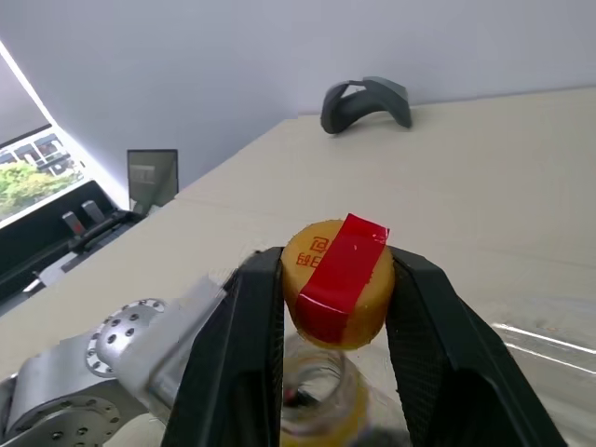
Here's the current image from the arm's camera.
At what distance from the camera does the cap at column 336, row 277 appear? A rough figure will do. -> From the viewpoint of this photo, the cap at column 336, row 277 is 8 centimeters away.
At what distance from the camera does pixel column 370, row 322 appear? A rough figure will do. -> From the viewpoint of this photo, pixel column 370, row 322 is 8 centimeters away.
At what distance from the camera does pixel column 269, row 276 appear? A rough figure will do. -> From the viewpoint of this photo, pixel column 269, row 276 is 8 centimeters away.
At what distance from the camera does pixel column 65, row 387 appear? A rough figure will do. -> From the viewpoint of this photo, pixel column 65, row 387 is 20 centimeters away.
